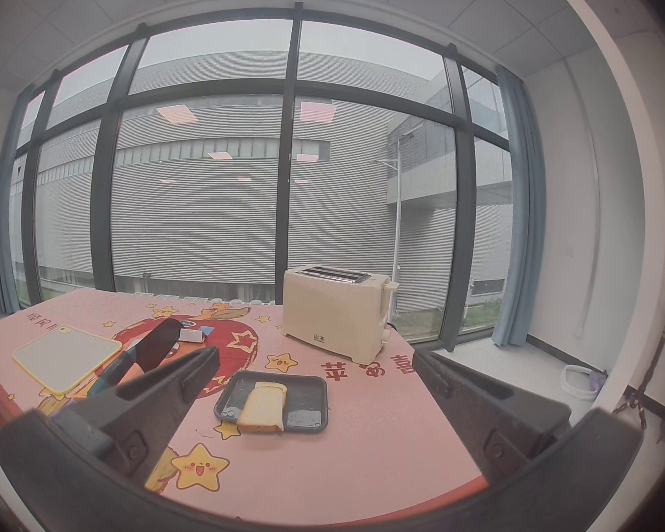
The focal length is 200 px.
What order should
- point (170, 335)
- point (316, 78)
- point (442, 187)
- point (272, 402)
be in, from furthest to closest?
point (442, 187) > point (316, 78) > point (170, 335) > point (272, 402)

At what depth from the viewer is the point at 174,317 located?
0.487 metres

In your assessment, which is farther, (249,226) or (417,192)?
(417,192)

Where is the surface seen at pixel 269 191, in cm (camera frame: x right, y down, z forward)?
(-42.2, -50.6, 130.4)

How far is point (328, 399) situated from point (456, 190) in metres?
1.859

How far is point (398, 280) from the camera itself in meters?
1.597

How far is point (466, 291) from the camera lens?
5.302ft

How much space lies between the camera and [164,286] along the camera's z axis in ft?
4.187

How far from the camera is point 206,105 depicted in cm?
106.3

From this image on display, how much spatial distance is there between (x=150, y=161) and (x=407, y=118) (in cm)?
201.3

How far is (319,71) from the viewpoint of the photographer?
44.57 inches

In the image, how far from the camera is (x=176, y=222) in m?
1.216

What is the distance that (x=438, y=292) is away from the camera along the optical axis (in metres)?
1.712

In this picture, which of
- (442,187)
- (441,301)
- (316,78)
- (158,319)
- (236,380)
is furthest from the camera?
(441,301)

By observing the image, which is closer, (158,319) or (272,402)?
(272,402)

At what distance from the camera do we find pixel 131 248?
3.824 ft

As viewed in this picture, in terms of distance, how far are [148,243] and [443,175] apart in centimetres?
241.3

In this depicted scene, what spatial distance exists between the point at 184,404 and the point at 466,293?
198.9 cm

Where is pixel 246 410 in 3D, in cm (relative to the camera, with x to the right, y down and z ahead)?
(-11.0, 19.4, 22.9)

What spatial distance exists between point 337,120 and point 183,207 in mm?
1266

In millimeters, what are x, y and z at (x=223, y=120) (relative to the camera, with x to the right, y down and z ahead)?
(-759, -1029, 1125)

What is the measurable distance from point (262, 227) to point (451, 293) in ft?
5.448

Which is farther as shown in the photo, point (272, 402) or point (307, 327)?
point (307, 327)
